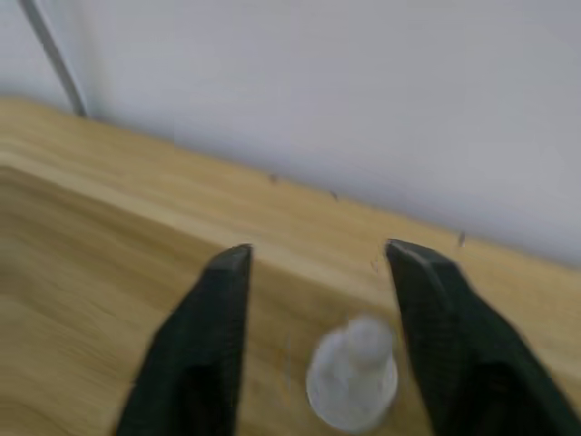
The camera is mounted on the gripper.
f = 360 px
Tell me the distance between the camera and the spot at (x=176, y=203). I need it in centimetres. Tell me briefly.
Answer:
I'd estimate 17.7 centimetres.
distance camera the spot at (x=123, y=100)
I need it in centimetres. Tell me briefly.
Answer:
I'd say 22.4 centimetres.
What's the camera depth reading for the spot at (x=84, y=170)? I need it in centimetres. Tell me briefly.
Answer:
The depth is 18.9 centimetres.
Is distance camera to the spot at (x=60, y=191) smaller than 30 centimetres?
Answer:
Yes.
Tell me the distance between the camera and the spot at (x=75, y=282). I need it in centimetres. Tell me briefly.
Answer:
It's 14.1 centimetres away.
